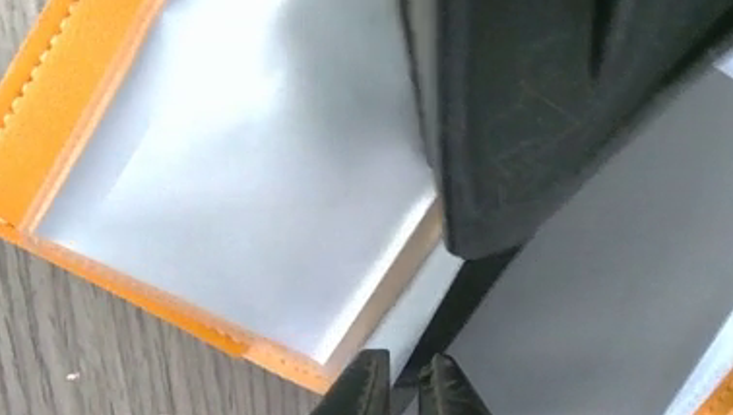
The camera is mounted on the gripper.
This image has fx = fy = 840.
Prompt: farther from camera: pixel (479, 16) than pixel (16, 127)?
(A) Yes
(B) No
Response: B

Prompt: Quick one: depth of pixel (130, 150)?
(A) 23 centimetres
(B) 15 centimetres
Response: B

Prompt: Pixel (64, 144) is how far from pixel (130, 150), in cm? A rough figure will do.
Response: 1 centimetre.

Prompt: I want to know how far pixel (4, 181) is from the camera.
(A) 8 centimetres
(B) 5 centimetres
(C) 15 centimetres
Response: C

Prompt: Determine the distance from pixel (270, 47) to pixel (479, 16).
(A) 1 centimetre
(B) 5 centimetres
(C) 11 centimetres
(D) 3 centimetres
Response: B

